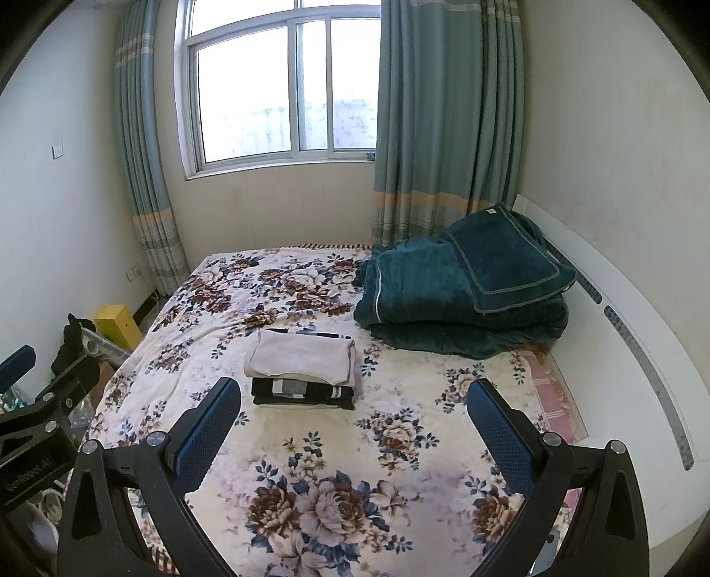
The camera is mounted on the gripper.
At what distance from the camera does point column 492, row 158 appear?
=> 1.4 m
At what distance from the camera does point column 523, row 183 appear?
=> 1.3 m
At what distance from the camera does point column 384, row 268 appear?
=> 1.1 m
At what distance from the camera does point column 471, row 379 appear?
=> 0.9 m
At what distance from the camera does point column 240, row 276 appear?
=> 1.4 m
